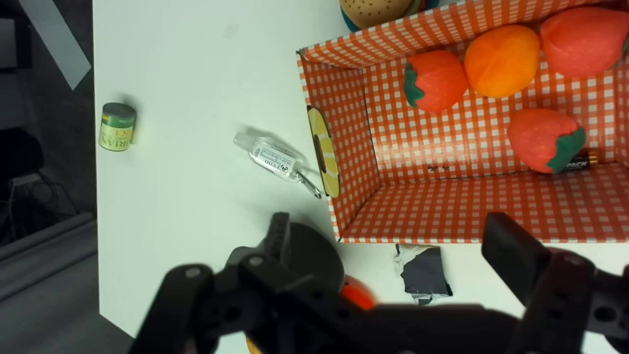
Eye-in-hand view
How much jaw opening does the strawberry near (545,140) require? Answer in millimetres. 58 millimetres
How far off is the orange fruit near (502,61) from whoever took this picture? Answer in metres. 0.289 metres
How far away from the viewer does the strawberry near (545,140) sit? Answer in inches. 11.3 inches
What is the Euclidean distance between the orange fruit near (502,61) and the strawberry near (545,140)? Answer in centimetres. 7.2 centimetres
